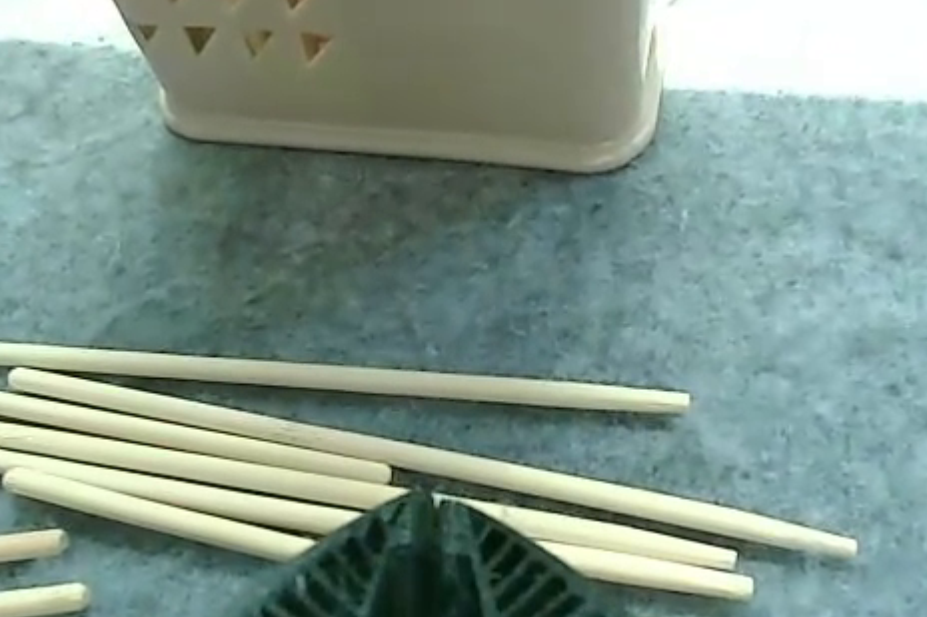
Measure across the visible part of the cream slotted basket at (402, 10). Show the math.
Actual span ≈ 13.2 cm
Edge pixels: (124, 18), (652, 18)
Apparent span = 652 - 124 = 528 px
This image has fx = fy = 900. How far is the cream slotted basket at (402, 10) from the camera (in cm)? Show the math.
Depth = focal length * actual span / apparent span = 900 * 13.2 / 528 = 22.5 cm
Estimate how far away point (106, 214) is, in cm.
24.6
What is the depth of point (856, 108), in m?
0.24
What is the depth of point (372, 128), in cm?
24.4
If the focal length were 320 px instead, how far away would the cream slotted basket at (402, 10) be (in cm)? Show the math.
Depth = focal length * actual span / apparent span = 320 * 13.2 / 528 = 8.0 cm
